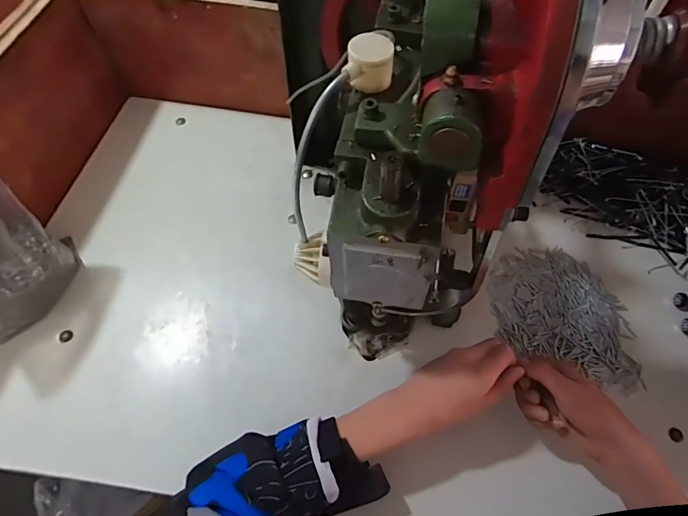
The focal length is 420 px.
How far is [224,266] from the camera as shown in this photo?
0.623m

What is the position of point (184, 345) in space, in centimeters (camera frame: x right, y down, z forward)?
(-20.2, 11.2, 56.2)

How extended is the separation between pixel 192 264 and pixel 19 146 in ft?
0.865

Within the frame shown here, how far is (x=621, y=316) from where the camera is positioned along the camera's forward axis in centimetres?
56.4

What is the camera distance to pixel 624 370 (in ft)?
1.736

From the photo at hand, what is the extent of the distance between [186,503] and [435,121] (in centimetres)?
39.0

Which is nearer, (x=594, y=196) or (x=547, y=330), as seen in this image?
(x=547, y=330)

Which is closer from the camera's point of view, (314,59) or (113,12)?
(314,59)

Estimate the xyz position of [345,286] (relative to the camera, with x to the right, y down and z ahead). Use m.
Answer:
(0.002, 0.027, 0.401)

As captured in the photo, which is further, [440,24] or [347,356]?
[347,356]

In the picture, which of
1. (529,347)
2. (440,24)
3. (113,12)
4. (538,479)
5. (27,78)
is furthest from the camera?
(113,12)

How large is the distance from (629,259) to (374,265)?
48.7 cm

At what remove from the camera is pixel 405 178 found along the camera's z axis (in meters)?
0.326

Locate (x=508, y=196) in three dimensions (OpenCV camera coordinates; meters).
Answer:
(0.103, -0.038, 0.257)

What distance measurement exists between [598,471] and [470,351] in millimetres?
194

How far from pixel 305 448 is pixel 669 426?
0.450 m

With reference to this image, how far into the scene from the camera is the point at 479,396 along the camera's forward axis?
0.408m

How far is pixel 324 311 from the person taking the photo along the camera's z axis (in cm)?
58.1

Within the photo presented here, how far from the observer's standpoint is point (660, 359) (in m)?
0.534

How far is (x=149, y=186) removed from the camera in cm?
68.1

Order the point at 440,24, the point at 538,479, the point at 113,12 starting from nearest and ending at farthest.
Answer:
the point at 440,24 < the point at 538,479 < the point at 113,12

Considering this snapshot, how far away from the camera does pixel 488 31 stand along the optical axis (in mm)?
229

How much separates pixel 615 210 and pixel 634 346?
8.34 inches
